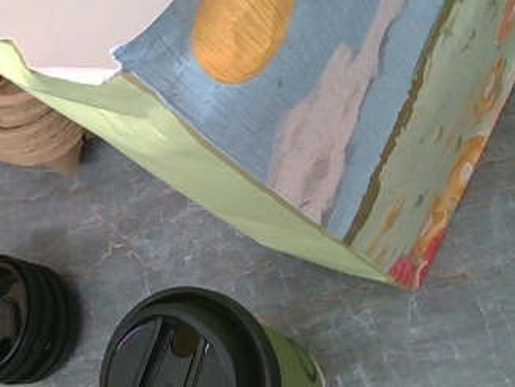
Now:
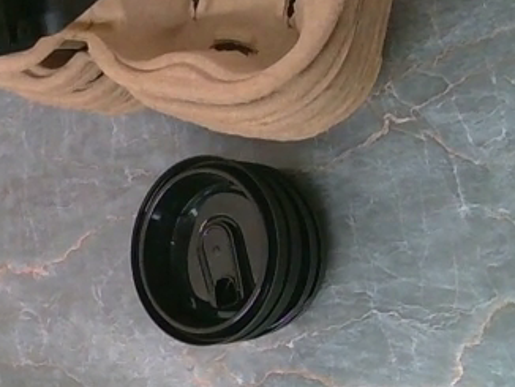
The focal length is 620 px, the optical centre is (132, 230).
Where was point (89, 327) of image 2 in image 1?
out of view
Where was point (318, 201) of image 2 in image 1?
[73, 300]
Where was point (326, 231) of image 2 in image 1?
[77, 319]
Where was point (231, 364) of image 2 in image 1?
out of view
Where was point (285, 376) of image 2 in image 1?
out of view
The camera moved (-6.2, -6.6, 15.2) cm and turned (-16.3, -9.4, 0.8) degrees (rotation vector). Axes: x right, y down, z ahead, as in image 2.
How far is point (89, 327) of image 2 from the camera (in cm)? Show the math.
Match in image 1: out of view, so can't triangulate
Estimated depth ≈ 43.6 cm
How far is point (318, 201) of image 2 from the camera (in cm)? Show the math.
Match in image 1: (73, 300)
Lens distortion: small
With the camera's turn undone = (73, 300) rotated by (16.3, 9.4, -0.8) degrees = (175, 122)
Disparity in x = 175 − 318 = -143 px
Pixels from centre = 175 − 132 = 43 px
Depth = (focal length × move right − pixels from centre × move ahead) / disparity = (620 × (-6.2) − 43 × 15.2) / (-143) = (-3844 − 653.6) / (-143) = -4497.6 / (-143) = 31.5 cm
